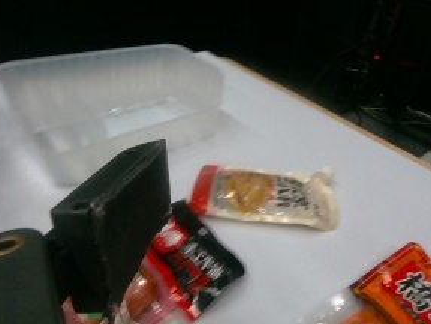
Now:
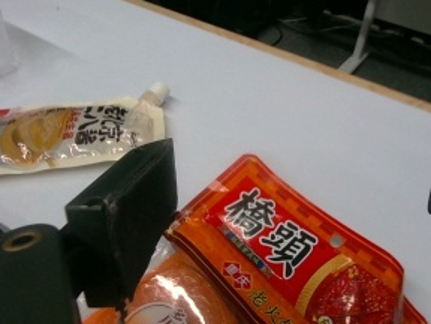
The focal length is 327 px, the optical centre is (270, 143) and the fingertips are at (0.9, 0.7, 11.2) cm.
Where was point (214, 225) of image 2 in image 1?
[391, 295]
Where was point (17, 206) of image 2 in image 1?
[241, 243]
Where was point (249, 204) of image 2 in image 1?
[415, 284]
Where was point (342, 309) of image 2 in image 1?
out of view
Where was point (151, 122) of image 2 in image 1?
[325, 198]
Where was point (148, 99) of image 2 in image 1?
[321, 179]
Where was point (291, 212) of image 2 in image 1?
out of view
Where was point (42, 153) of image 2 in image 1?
[255, 207]
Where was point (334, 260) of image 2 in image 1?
out of view
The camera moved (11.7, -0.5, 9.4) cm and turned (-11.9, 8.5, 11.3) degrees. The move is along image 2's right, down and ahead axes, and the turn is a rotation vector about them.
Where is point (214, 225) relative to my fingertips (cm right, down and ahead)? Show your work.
Match in image 1: (391, 295)
Lens distortion: small
Without the rotation = (391, 295) rotated by (11.9, -8.5, -11.3) degrees = (351, 195)
Parallax in x = 351 − 214 = 137 px
Pixels from centre = 351 − 270 = 81 px
Depth = (focal length × move right − pixels from centre × move ahead) / parallax = (327 × 11.7 − 81 × 9.4) / 137 = (3825.9 − 761.4) / 137 = 3064.5 / 137 = 22.4 cm
Right of the camera = (x − centre x) × depth / focal length = (214 − 270) × 22.4 / 327 = -3.8 cm
Down from the camera = (y − centre y) × depth / focal length = (225 − 143) × 22.4 / 327 = 5.6 cm
Offset = (right, down, depth) − fingertips = (-3.8, 5.6, 22.4) − (0.9, 0.7, 11.2) = (-4.7, 4.9, 11.2) cm
If I closed now, would that point be between the fingertips? no
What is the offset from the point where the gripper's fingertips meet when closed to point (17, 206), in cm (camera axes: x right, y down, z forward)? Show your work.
Match in image 1: (241, 243)
Lens distortion: small
Without the rotation = (241, 243) rotated by (11.9, -8.5, -11.3) degrees = (207, 182)
Parallax in x = 207 − 17 = 190 px
Pixels from centre = 207 − 270 = -63 px
Depth = (focal length × move right − pixels from centre × move ahead) / parallax = (327 × 11.7 − (-63) × 9.4) / 190 = (3825.9 − (-592.2)) / 190 = 4418.1 / 190 = 23.3 cm
Right of the camera ≈ -18.3 cm
Down from the camera ≈ 4.5 cm
Offset = (right, down, depth) − fingertips = (-18.3, 4.5, 23.3) − (0.9, 0.7, 11.2) = (-19.2, 3.8, 12.1) cm
If I closed now, would that point be between the fingertips? no
